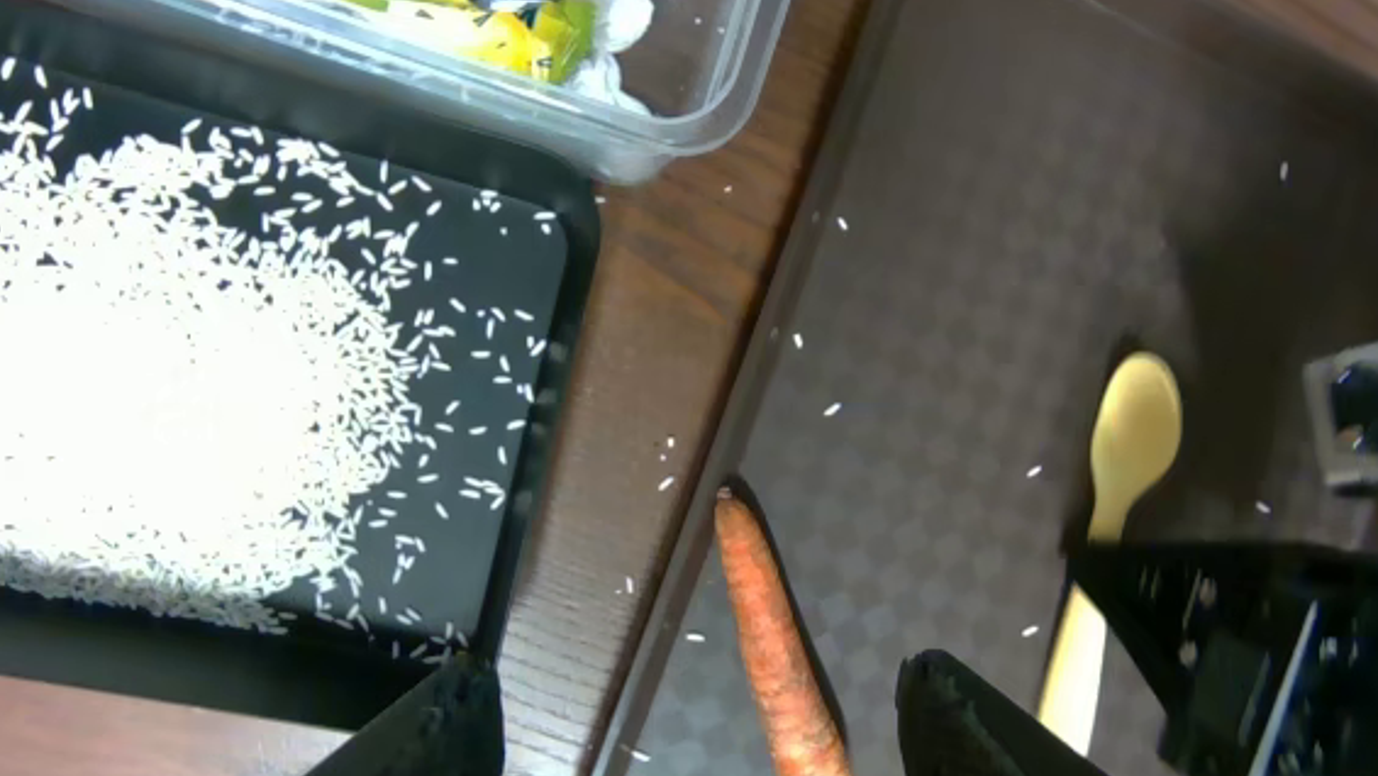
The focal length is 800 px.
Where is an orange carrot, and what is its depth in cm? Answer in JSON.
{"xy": [793, 713], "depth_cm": 27.8}
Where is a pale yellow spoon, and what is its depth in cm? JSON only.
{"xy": [1135, 445], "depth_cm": 31.7}
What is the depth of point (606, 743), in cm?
29.2
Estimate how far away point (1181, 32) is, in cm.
31.1
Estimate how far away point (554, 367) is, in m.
0.280
